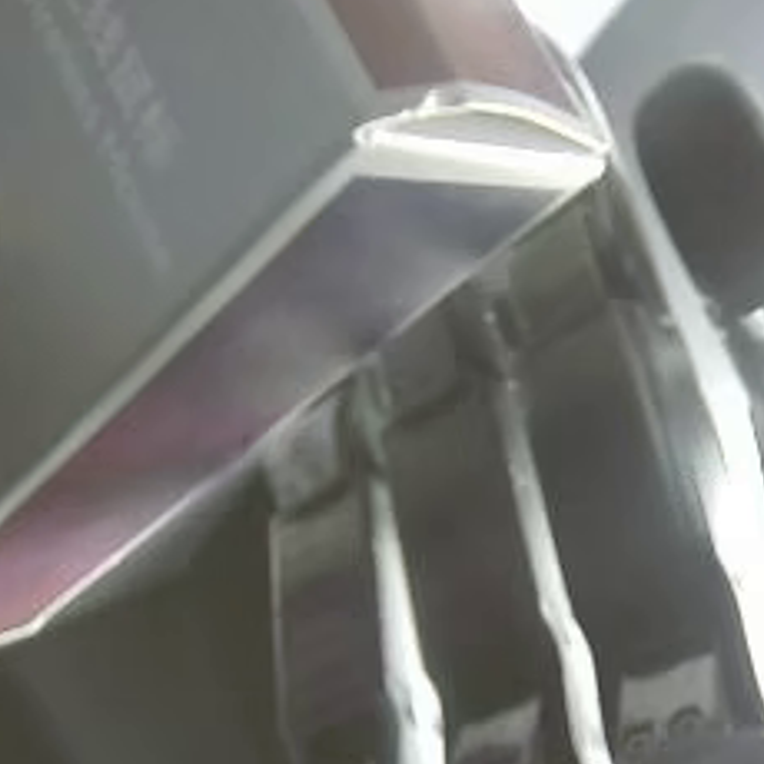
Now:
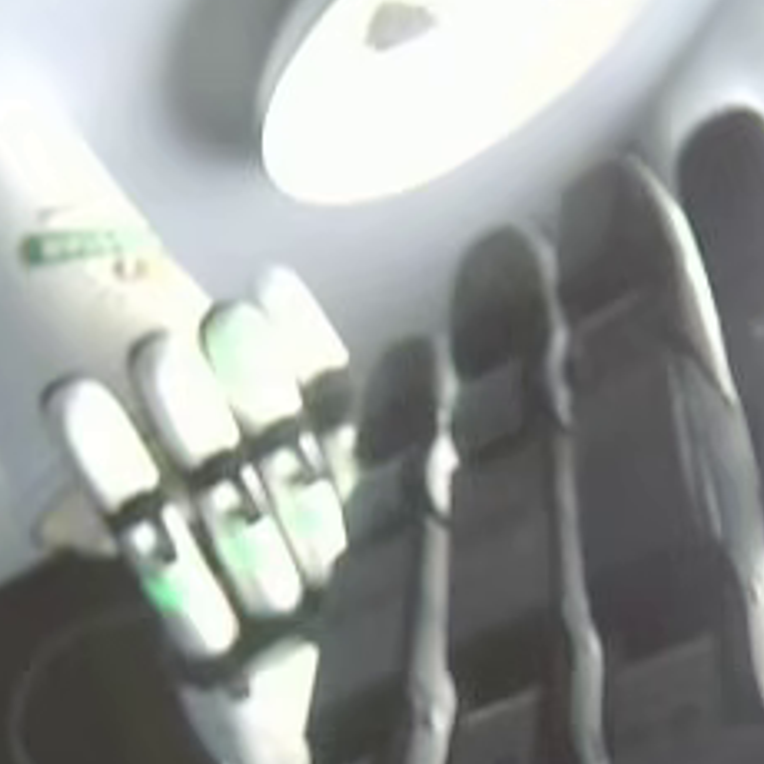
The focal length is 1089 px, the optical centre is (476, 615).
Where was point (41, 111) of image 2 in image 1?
out of view
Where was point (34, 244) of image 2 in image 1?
out of view
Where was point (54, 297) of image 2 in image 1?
out of view
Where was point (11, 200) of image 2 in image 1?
out of view
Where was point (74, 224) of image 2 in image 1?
out of view
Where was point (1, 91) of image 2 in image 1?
out of view
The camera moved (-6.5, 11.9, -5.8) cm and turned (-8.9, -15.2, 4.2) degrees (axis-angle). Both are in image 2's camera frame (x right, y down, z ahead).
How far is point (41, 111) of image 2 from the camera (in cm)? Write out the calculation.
Match in image 1: out of view, so can't triangulate
Depth ≈ 33.6 cm
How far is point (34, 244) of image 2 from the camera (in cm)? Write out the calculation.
Match in image 1: out of view, so can't triangulate
Depth ≈ 30.6 cm
